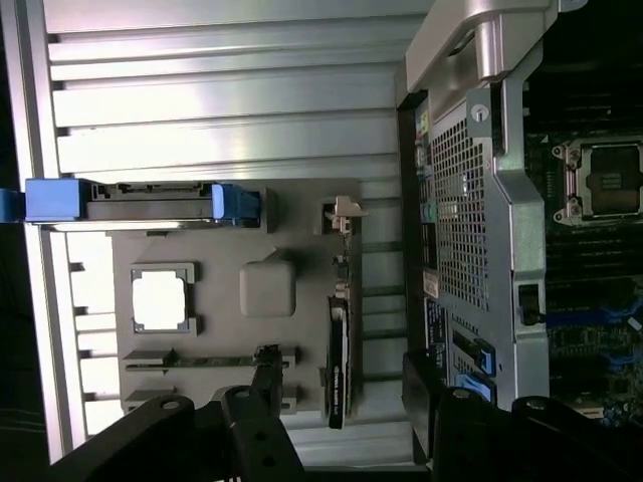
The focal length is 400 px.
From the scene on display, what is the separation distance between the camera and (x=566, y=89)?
330 millimetres

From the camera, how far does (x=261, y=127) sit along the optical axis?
1.142 ft

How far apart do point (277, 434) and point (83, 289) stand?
1.110 feet

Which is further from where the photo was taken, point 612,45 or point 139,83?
point 139,83

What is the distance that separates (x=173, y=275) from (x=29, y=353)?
47.99 inches

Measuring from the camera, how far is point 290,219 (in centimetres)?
34.8

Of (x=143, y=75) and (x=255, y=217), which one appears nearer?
(x=255, y=217)

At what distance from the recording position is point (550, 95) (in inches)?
12.96

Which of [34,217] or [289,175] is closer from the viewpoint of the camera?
[34,217]

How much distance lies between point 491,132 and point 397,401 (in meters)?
0.26

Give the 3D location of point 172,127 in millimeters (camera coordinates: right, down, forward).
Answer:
(-131, -105, 348)

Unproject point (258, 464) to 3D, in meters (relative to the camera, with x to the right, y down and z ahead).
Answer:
(-0.012, 0.041, 0.074)

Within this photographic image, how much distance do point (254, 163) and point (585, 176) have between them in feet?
0.93

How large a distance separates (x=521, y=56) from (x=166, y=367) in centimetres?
32.6

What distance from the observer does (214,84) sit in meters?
0.34

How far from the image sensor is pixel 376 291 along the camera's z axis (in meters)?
0.36

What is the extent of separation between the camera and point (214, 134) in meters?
0.35

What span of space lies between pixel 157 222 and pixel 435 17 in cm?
19.4

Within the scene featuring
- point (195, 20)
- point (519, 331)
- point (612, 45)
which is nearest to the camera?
point (519, 331)

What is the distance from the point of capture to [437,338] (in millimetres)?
345

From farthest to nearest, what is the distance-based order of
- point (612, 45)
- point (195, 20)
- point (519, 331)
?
1. point (195, 20)
2. point (612, 45)
3. point (519, 331)

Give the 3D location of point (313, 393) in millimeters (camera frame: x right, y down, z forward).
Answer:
(-6, 133, 356)

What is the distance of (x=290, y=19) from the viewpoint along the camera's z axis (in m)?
0.34
